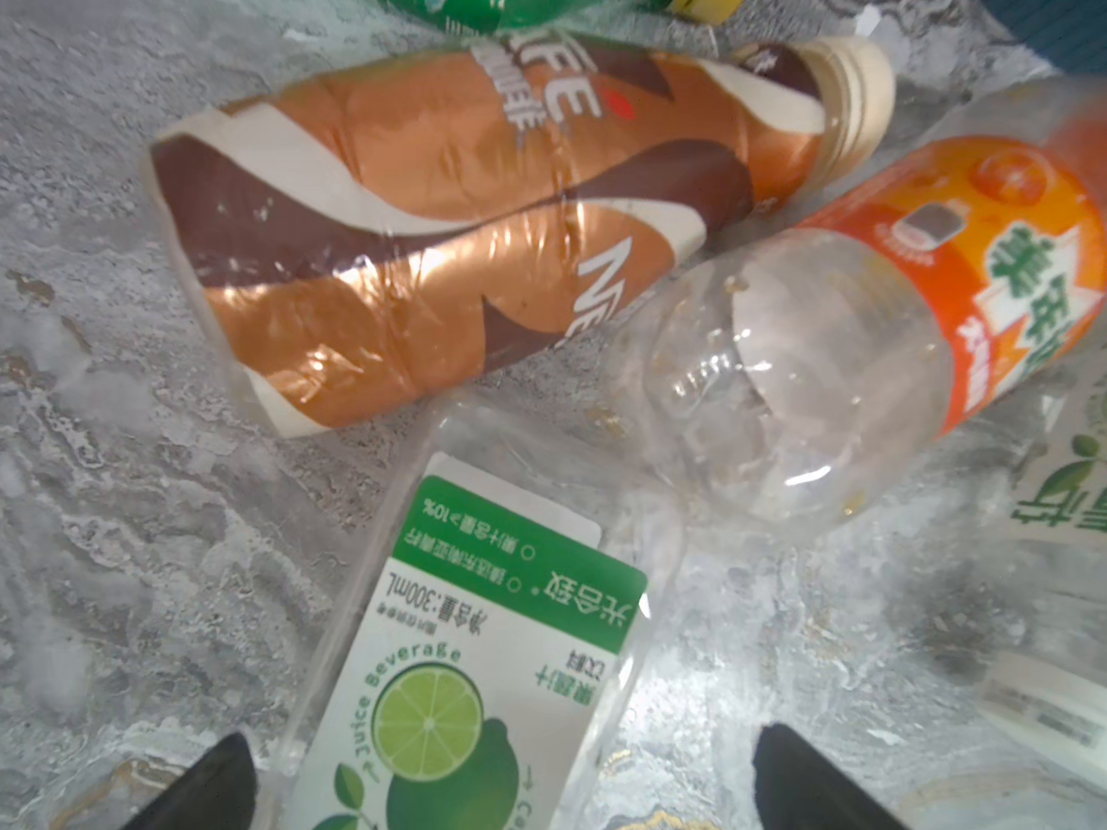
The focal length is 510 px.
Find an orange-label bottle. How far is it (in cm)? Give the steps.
Position in the image: (980, 216)
Endpoints: (908, 156), (1049, 361)
Apparent size = √((1049 − 908)² + (361 − 156)²) = 249 px
Actual size ≈ 4.9 cm
Depth = focal length × actual size ÷ apparent size = 510 × 4.9 ÷ 249 = 10.0 cm
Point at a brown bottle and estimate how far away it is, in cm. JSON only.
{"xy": [425, 212], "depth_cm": 8.2}
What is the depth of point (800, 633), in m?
0.158
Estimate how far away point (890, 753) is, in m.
0.164
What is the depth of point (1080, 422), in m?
0.153
